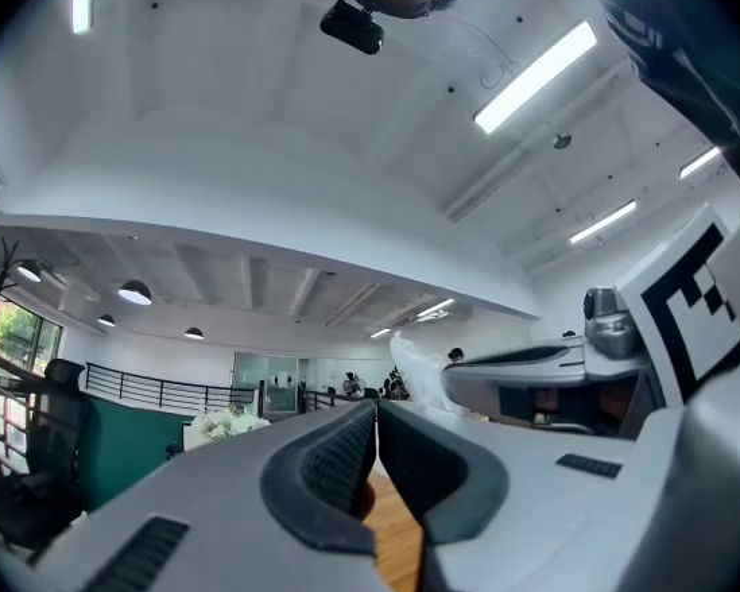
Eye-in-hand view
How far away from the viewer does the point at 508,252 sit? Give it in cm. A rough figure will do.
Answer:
347 centimetres
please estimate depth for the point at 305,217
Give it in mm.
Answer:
1558 millimetres
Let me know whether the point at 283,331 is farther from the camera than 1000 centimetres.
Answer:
Nope
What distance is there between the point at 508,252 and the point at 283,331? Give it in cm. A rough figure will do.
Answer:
593 centimetres
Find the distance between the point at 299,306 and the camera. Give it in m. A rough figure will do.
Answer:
5.35 metres
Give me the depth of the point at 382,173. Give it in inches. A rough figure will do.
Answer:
92 inches
